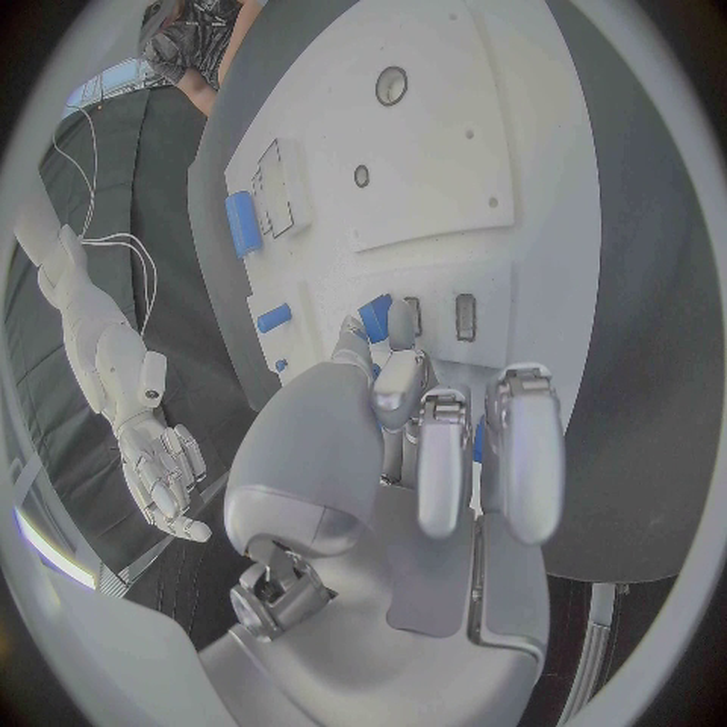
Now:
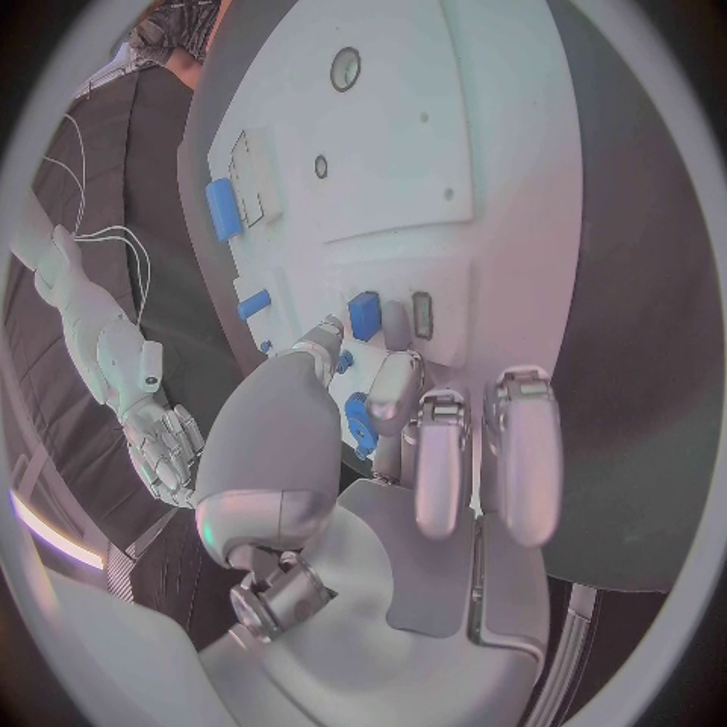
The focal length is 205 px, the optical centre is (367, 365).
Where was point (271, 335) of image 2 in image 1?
[288, 353]
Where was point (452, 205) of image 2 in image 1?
[495, 212]
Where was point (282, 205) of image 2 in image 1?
[311, 215]
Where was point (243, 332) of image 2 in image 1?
[253, 353]
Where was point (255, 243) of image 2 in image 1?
[274, 257]
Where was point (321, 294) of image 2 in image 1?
[351, 306]
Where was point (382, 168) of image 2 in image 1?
[428, 177]
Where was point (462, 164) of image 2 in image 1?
[504, 175]
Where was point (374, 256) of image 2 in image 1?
[414, 264]
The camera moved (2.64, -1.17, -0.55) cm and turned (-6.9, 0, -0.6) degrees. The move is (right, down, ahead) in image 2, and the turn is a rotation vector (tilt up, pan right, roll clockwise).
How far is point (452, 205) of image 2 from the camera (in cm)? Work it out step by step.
Match in image 1: (495, 212)
Lens distortion: too large to triangulate
Depth by eye ≈ 7.7 cm
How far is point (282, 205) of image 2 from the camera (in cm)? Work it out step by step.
Match in image 1: (311, 215)
Lens distortion: too large to triangulate
Depth by eye ≈ 14.9 cm
